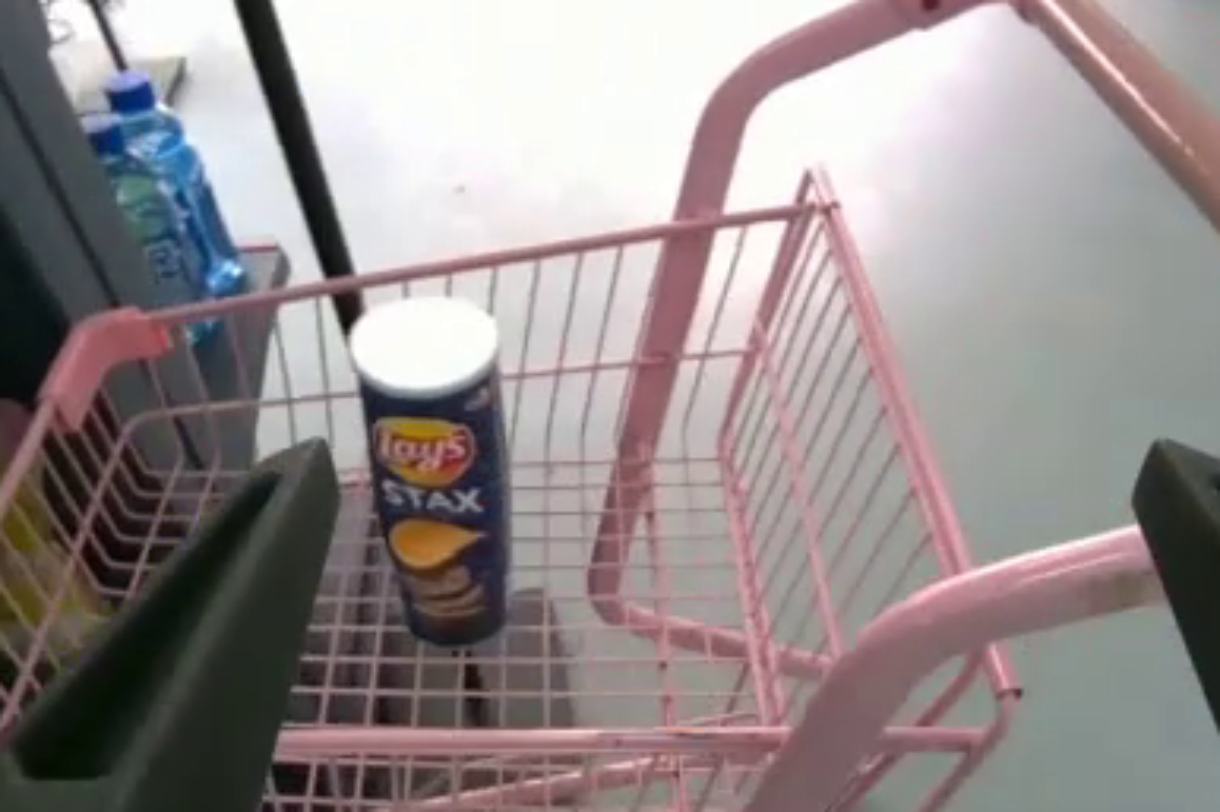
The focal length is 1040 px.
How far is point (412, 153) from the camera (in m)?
2.35
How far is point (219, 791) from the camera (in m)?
0.09
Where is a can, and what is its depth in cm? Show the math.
Pixel: (425, 339)
Edges: (374, 476), (506, 467)
Size in pixels = sqrt((506 - 374)^2 + (476 - 467)^2) = 132 px
True size ≈ 6.4 cm
Depth = focal length * true size / size in pixels = 1040 * 6.4 / 132 = 50.4 cm
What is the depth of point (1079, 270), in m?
1.83
